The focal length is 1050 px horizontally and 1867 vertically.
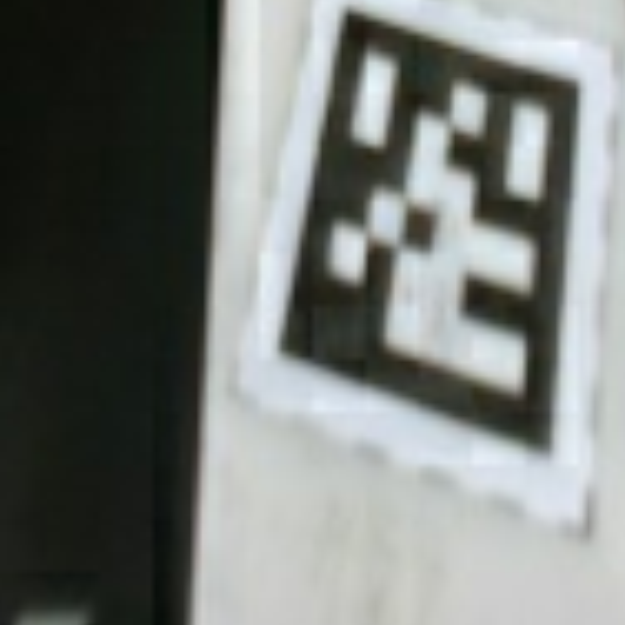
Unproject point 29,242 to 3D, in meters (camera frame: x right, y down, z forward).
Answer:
(-0.032, -0.005, 0.123)

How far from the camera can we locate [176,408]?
4.55 inches

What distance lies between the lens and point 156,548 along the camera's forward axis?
110 millimetres

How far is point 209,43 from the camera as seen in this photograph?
0.133m

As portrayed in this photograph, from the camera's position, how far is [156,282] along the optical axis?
0.121 meters

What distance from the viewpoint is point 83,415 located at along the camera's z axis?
116 millimetres

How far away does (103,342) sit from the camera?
11.9 centimetres

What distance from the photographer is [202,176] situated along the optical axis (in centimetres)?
12.6

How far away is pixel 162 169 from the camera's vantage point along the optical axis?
126mm

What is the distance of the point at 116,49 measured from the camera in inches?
5.22
